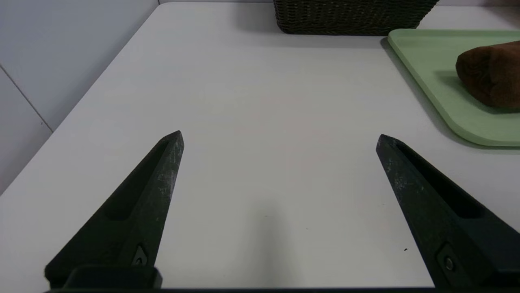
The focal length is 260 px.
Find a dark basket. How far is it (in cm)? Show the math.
Location: (367, 17)
Opposite edges: (276, 17), (423, 17)
Size in the image = 423 − 276 = 147 px
True size ≈ 23.4 cm
Depth = focal length × true size ÷ size in the image = 260 × 23.4 ÷ 147 = 41.4 cm
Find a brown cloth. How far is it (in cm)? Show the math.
Location: (488, 64)
Opposite edges: (487, 46), (487, 105)
Size in the image = 105 − 46 = 59 px
True size ≈ 6.8 cm
Depth = focal length × true size ÷ size in the image = 260 × 6.8 ÷ 59 = 30.0 cm
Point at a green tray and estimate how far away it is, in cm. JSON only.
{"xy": [428, 49], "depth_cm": 40.7}
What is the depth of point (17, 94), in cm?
25.6
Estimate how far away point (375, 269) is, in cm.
18.4
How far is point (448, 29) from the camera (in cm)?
46.9
